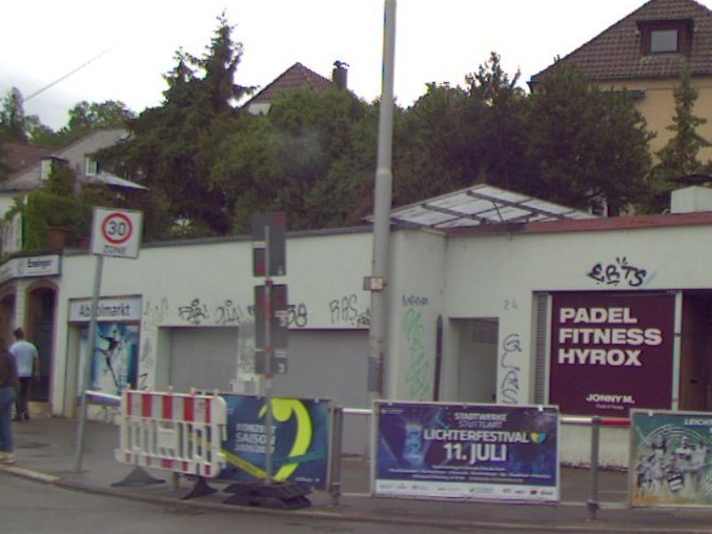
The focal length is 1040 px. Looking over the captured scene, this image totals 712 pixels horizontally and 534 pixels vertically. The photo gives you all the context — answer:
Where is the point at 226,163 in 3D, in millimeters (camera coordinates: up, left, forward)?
(2506, 3241, 26782)

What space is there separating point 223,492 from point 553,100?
12644mm

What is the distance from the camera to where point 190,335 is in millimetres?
19811

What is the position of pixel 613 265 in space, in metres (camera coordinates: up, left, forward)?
(0.02, -3.75, 14.80)

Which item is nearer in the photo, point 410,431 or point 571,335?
point 410,431

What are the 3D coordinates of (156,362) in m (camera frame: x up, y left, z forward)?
(-1.78, 3.83, 20.27)

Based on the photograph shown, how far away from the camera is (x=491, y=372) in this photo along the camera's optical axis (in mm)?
15863

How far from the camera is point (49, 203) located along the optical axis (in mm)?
24730

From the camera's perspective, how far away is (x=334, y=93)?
2700 centimetres

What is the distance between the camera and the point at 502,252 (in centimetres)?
1603

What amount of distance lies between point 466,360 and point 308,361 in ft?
8.64

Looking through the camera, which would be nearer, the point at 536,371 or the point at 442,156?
the point at 536,371

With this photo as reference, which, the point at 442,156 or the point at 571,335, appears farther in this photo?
the point at 442,156

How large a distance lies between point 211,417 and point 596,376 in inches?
255

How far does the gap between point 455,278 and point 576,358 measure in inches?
96.1

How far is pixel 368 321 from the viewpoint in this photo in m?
15.7

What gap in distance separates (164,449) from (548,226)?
6941 mm

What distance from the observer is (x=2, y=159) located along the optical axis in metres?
76.6

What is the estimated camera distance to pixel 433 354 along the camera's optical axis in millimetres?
16441

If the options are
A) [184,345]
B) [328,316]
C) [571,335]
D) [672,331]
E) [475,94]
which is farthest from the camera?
[475,94]

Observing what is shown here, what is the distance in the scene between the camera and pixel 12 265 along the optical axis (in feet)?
79.2

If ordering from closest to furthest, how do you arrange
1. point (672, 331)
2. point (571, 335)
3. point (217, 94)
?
1. point (672, 331)
2. point (571, 335)
3. point (217, 94)

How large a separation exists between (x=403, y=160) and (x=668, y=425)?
11.8m
